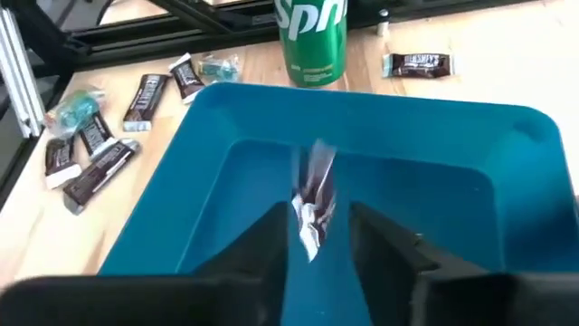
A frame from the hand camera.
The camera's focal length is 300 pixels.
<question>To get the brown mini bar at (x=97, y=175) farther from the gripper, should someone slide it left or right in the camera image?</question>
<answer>left</answer>
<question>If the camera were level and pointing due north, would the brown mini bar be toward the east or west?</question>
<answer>west</answer>
